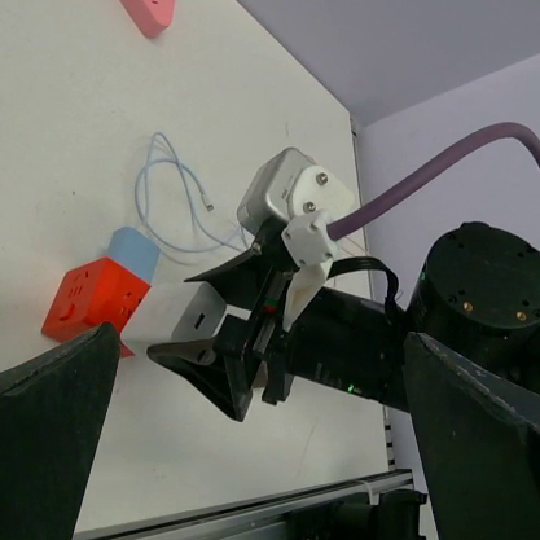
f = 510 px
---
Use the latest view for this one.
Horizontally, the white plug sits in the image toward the left.
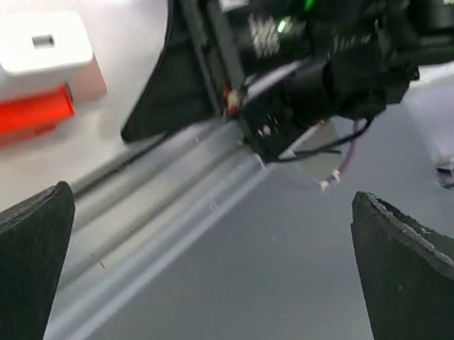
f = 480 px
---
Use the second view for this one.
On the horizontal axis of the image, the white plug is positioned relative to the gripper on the left.
